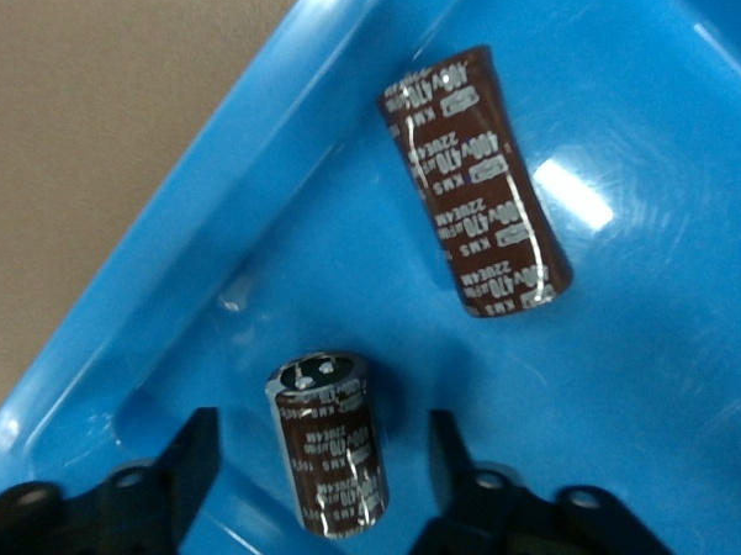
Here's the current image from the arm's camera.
Suppose the dark cylindrical electrolytic capacitor located at [317, 394] and the brown capacitor located at [445, 117] switched positions. On which side of the dark cylindrical electrolytic capacitor located at [317, 394] would the brown capacitor located at [445, 117] then be, right or left? Left
If a robot correctly reported which side of the dark cylindrical electrolytic capacitor located at [317, 394] the brown capacitor located at [445, 117] is on, what did it report, right or left? Right
